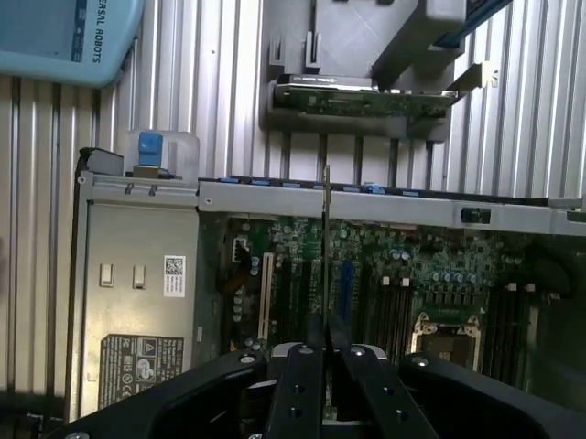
> Given pixel (438, 349) and pixel (126, 18), return the one farther from the camera.
It would be pixel (438, 349).
> I want to know how far pixel (315, 156) is from the camera.
It's 39.0 cm away.
> camera to pixel (318, 14) distance pls
It's about 37.4 cm away.
> I want to know how far pixel (162, 229) is from the camera.
Roughly 21.9 cm from the viewpoint.
> Tell me the distance between the camera and pixel (268, 115).
Looks like 37.7 cm.
